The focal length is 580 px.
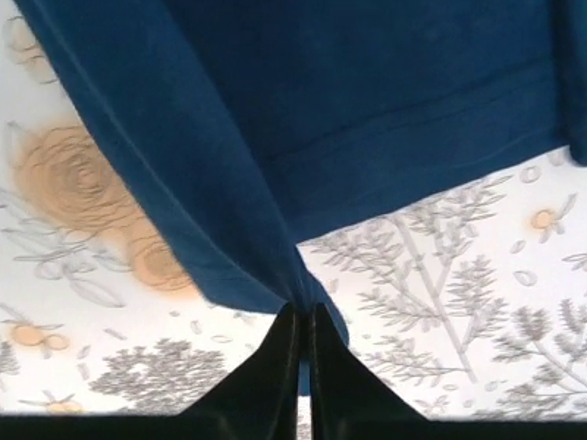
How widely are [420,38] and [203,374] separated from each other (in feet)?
0.533

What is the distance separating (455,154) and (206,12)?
9.1 centimetres

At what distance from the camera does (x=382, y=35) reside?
0.545 feet

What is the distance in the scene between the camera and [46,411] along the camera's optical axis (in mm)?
252

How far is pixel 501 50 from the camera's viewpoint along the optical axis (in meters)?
0.171

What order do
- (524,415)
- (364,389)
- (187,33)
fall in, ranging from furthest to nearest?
(524,415), (187,33), (364,389)

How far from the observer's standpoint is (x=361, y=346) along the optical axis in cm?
24.6

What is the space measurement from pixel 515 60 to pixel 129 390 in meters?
0.200

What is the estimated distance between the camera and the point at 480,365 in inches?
10.30

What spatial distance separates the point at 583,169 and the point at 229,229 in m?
0.134

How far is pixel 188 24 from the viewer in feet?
0.524

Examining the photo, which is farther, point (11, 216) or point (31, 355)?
point (31, 355)

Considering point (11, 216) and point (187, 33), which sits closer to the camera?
point (187, 33)

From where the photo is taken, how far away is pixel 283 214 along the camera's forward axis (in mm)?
198

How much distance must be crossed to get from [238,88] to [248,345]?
0.114 m

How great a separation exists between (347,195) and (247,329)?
2.91 inches

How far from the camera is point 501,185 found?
0.203 m

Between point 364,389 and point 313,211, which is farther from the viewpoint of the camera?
point 313,211

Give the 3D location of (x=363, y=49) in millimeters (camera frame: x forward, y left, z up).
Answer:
(168, -20, 49)

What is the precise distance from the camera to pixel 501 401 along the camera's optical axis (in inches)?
11.00

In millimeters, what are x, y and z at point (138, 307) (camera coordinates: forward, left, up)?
(222, 59, -34)

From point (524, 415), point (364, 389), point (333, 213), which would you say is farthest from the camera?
point (524, 415)

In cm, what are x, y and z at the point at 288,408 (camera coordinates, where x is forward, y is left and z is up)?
(7.9, 0.1, -2.6)
